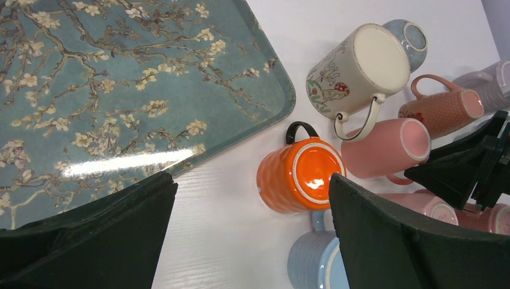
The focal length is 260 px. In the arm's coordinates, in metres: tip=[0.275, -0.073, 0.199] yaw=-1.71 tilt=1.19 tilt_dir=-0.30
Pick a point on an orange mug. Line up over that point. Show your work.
Orange mug: at (298, 168)
Where the gripper would land: (200, 199)
Offset right in the picture ≈ 0.093 m
Offset up in the picture ≈ 0.031 m
Picture right, in the arm's axes = (cos(yaw), sin(yaw)) = (cos(-1.71), sin(-1.71)) = (-0.139, -0.990)
Picture up, in the arm's axes = (-sin(yaw), cos(yaw)) = (0.990, -0.139)
Move = offset right * picture right + offset up * picture up = 0.093 * (-0.139, -0.990) + 0.031 * (0.990, -0.139) = (0.018, -0.096) m
Goal = tip + move = (0.275, -0.073) + (0.018, -0.096) = (0.293, -0.169) m
Length of the move = sqrt(0.018^2 + (-0.096)^2) = 0.098 m
Lined up to begin with (within 0.02 m)? 0.098 >= 0.02, so no
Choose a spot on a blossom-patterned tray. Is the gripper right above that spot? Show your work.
Blossom-patterned tray: at (145, 81)
Where the gripper would land: (200, 199)
Offset right in the picture ≈ -0.079 m
Offset up in the picture ≈ 0.141 m
Picture right, in the arm's axes = (cos(yaw), sin(yaw)) = (cos(-1.71), sin(-1.71)) = (-0.139, -0.990)
Picture up, in the arm's axes = (-sin(yaw), cos(yaw)) = (0.990, -0.139)
Move = offset right * picture right + offset up * picture up = -0.079 * (-0.139, -0.990) + 0.141 * (0.990, -0.139) = (0.151, 0.059) m
Goal = tip + move = (0.275, -0.073) + (0.151, 0.059) = (0.426, -0.014) m
Length of the move = sqrt(0.151^2 + 0.059^2) = 0.162 m
Lined up (within 0.02 m)? 0.162 >= 0.02, so no
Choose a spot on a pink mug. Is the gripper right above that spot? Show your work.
Pink mug: at (394, 149)
Where the gripper would land: (200, 199)
Offset right in the picture ≈ 0.232 m
Offset up in the picture ≈ 0.066 m
Picture right, in the arm's axes = (cos(yaw), sin(yaw)) = (cos(-1.71), sin(-1.71)) = (-0.139, -0.990)
Picture up, in the arm's axes = (-sin(yaw), cos(yaw)) = (0.990, -0.139)
Move = offset right * picture right + offset up * picture up = 0.232 * (-0.139, -0.990) + 0.066 * (0.990, -0.139) = (0.033, -0.239) m
Goal = tip + move = (0.275, -0.073) + (0.033, -0.239) = (0.308, -0.312) m
Length of the move = sqrt(0.033^2 + (-0.239)^2) = 0.241 m
Lined up (within 0.02 m)? 0.241 >= 0.02, so no
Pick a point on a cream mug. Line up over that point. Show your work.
Cream mug: at (362, 73)
Where the gripper would land: (200, 199)
Offset right in the picture ≈ 0.173 m
Offset up in the picture ≈ 0.151 m
Picture right, in the arm's axes = (cos(yaw), sin(yaw)) = (cos(-1.71), sin(-1.71)) = (-0.139, -0.990)
Picture up, in the arm's axes = (-sin(yaw), cos(yaw)) = (0.990, -0.139)
Move = offset right * picture right + offset up * picture up = 0.173 * (-0.139, -0.990) + 0.151 * (0.990, -0.139) = (0.125, -0.192) m
Goal = tip + move = (0.275, -0.073) + (0.125, -0.192) = (0.400, -0.265) m
Length of the move = sqrt(0.125^2 + (-0.192)^2) = 0.229 m
Lined up to begin with (within 0.02 m)? 0.229 >= 0.02, so no
